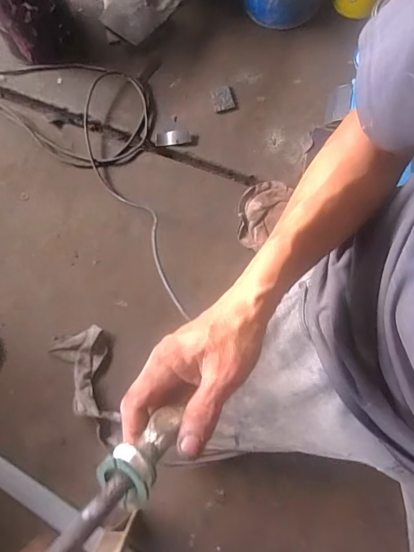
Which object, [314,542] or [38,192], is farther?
[38,192]

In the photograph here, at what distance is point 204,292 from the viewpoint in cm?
71.0

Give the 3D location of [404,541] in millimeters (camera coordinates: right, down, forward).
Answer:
(306, 402, 650)

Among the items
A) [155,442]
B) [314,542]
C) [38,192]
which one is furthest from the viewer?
[38,192]

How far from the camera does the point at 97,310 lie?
73.2 centimetres

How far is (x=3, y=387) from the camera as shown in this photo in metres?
0.719

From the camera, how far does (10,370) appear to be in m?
0.720

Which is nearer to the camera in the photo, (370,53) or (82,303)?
(370,53)

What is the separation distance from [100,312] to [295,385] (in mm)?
400

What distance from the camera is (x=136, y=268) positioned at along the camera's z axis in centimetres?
73.4

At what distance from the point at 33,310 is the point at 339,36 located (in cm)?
78.3

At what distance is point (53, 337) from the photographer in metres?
0.727

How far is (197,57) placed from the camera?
772 millimetres

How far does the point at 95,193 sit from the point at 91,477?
47.2cm

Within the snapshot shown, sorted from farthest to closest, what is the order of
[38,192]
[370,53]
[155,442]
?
[38,192] > [370,53] > [155,442]

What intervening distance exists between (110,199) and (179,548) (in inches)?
22.54

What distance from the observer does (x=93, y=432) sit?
0.698m

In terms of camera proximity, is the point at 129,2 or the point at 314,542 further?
the point at 129,2

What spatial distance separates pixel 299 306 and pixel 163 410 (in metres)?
0.227

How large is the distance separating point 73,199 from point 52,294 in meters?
0.175

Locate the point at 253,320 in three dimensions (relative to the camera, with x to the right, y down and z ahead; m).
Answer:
(0.036, 0.032, 0.312)

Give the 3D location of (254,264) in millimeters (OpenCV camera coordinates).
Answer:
(41, -13, 341)

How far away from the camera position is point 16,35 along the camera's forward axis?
0.717 m
